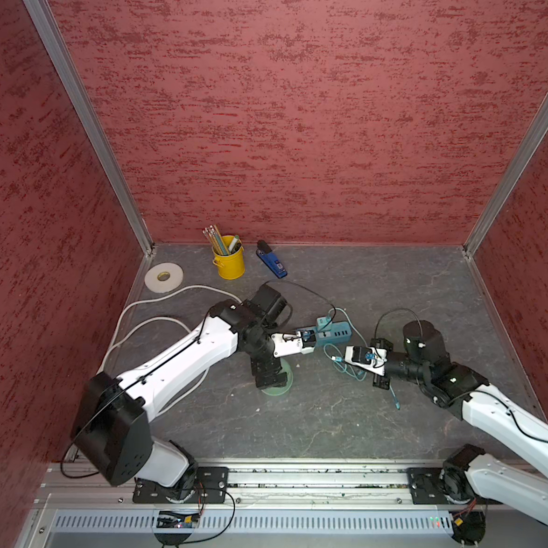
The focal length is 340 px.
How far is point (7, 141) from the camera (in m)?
0.66
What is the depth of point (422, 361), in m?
0.63
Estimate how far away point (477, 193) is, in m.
1.09
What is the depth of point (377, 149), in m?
0.97
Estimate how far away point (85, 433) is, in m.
0.45
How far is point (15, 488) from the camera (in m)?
0.68
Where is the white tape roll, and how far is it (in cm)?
(160, 277), 113.1 cm
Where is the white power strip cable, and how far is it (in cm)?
(113, 347), 99.5 cm
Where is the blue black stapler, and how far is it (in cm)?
(263, 250), 117.6 cm
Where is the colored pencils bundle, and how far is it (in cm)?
(211, 232), 102.3 cm
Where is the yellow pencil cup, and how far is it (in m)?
(230, 265), 1.077 m
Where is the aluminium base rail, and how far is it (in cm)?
(239, 511), 72.8 cm
